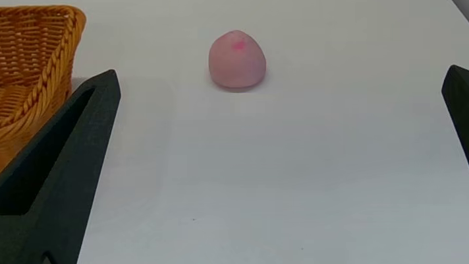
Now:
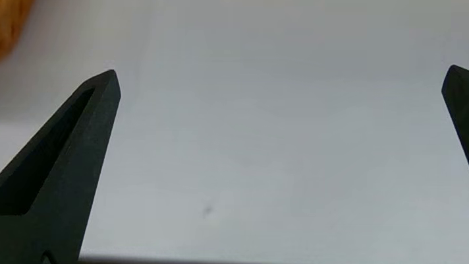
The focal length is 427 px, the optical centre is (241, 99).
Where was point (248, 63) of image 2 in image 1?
[264, 163]
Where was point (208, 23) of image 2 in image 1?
[223, 130]
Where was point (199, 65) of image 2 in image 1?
[217, 167]
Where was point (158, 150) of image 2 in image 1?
[178, 250]
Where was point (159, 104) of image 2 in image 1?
[178, 206]
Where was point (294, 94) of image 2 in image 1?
[311, 188]
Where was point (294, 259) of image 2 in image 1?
out of view
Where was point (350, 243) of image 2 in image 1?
out of view
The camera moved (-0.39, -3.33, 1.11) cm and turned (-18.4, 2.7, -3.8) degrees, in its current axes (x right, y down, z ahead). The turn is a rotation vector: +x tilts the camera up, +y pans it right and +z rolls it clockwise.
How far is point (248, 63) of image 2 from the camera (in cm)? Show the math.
In image 1: (264, 163)
Lens distortion: small
With the camera's turn undone = (264, 163) rotated by (18.4, -2.7, 3.8) degrees = (244, 25)
Parallax in y = 25 - 63 = -38 px
Pixels from centre = 25 - 99 = -74 px
Depth = (focal length · move down - pixels from centre · move ahead) / parallax = (427 · (-3.33) - (-74) · 1.11) / (-38) = (-1421.91 - (-82.14)) / (-38) = -1339.77 / (-38) = 35.3 cm
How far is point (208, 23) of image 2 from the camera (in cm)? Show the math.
In image 1: (223, 130)
Lens distortion: small
With the camera's turn undone = (223, 130) rotated by (18.4, -2.7, 3.8) degrees = (204, -11)
Parallax in y = -11 - 23 = -34 px
Pixels from centre = -11 - 99 = -110 px
Depth = (focal length · move down - pixels from centre · move ahead) / parallax = (427 · (-3.33) - (-110) · 1.11) / (-34) = (-1421.91 - (-122.1)) / (-34) = -1299.81 / (-34) = 38.2 cm
